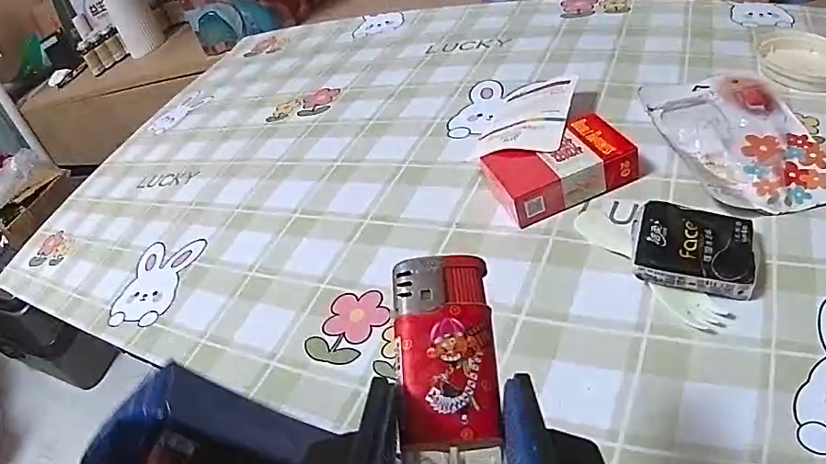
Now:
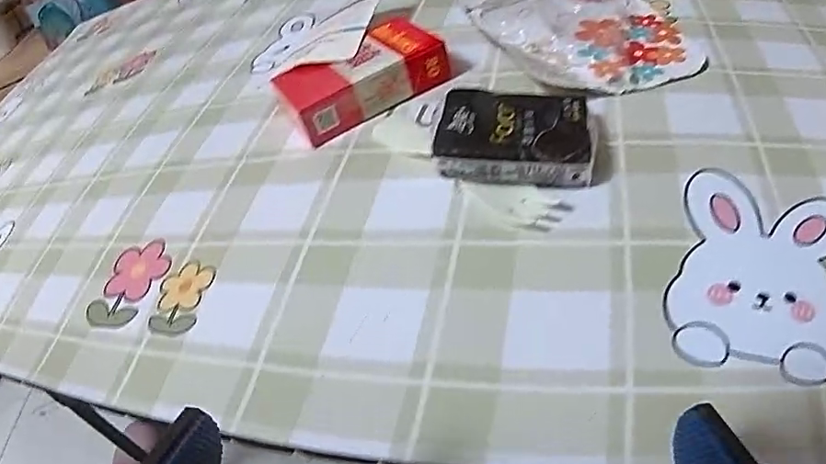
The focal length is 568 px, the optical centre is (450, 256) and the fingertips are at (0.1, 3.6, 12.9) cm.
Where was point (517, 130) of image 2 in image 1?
[700, 248]
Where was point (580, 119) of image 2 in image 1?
[747, 242]
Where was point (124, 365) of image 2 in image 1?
[350, 400]
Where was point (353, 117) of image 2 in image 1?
[556, 205]
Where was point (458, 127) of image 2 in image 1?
[655, 239]
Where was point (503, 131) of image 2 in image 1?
[689, 247]
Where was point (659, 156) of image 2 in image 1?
[803, 278]
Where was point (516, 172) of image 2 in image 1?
[697, 284]
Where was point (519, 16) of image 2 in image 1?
[696, 126]
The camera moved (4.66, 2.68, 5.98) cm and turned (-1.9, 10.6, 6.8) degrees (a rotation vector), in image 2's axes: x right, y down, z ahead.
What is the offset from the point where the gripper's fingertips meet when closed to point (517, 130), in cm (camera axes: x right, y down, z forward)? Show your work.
Same point in image 1: (700, 248)
Lens distortion: large, but it has little effect on this depth
Without the rotation = (700, 248) rotated by (1.9, -10.6, -6.8) degrees = (580, 208)
Shift in y = 208 - 130 = 78 px
Pixels from centre = 208 - 256 = -48 px
Depth = (focal length * move down - pixels from centre * move ahead) / shift = (568 * 2.68 - (-48) * 5.98) / 78 = (1522.24 - (-287.04)) / 78 = 1809.28 / 78 = 23.2 cm
Right of the camera = (x - centre x) * depth / focal length = (517 - 450) * 23.2 / 568 = 2.7 cm
Down from the camera = (y - centre y) * depth / focal length = (130 - 256) * 23.2 / 568 = -5.1 cm
From the fingertips = (right, down, depth) - fingertips = (2.7, -5.1, 23.2) - (0.1, 3.6, 12.9) = (2.6, -8.7, 10.3) cm
Between the fingers? no
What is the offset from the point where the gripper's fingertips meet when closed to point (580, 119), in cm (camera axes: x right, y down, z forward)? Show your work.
Same point in image 1: (747, 242)
Lens distortion: large, but it has little effect on this depth
Without the rotation = (747, 242) rotated by (1.9, -10.6, -6.8) degrees = (620, 198)
Shift in y = 198 - 119 = 79 px
Pixels from centre = 198 - 256 = -58 px
Depth = (focal length * move down - pixels from centre * move ahead) / shift = (568 * 2.68 - (-58) * 5.98) / 79 = (1522.24 - (-346.84)) / 79 = 1869.08 / 79 = 23.7 cm
Right of the camera ≈ 5.7 cm
Down from the camera ≈ -5.9 cm
From the fingertips = (right, down, depth) - fingertips = (5.7, -5.9, 23.7) - (0.1, 3.6, 12.9) = (5.6, -9.5, 10.8) cm
Between the fingers? no
